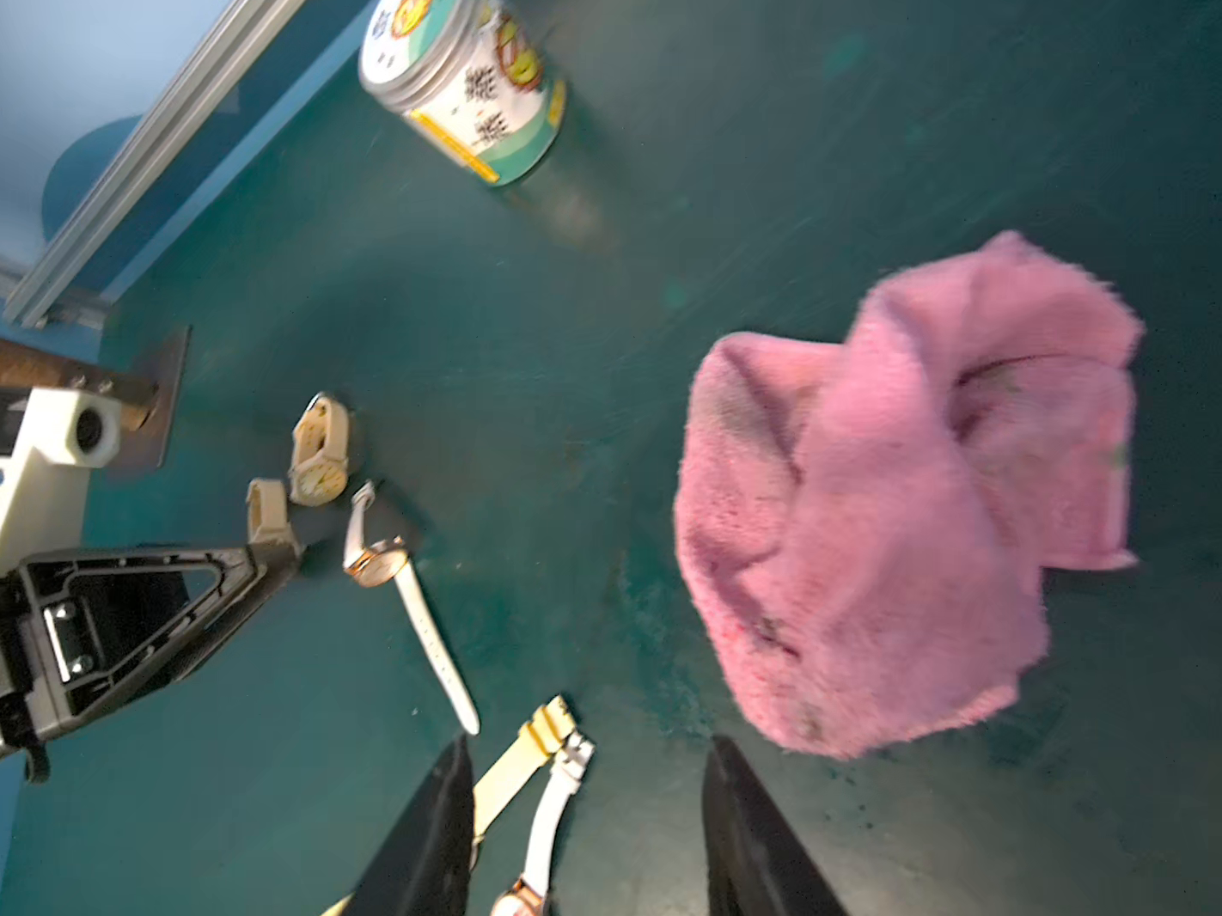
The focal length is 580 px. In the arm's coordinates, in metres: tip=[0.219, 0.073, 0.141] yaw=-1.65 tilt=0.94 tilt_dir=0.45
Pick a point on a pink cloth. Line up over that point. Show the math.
Pink cloth: pixel (905, 466)
Where the gripper would land: (579, 785)
Error right in the picture ≈ 0.051 m
Error up in the picture ≈ 0.058 m
Picture right, in the arm's axes = (cos(yaw), sin(yaw)) = (cos(-1.65), sin(-1.65)) = (-0.079, -0.997)
Picture up, in the arm's axes = (-sin(yaw), cos(yaw)) = (0.997, -0.079)
Move = error right × picture right + error up × picture up = 0.051 × (-0.079, -0.997) + 0.058 × (0.997, -0.079) = (0.054, -0.055) m
New position = tip + move = (0.219, 0.073) + (0.054, -0.055) = (0.273, 0.018) m
Distance to move = √(0.054² + (-0.055)²) = 0.077 m
Lined up to begin with (within 0.02 m)? 0.077 ≥ 0.02, so no
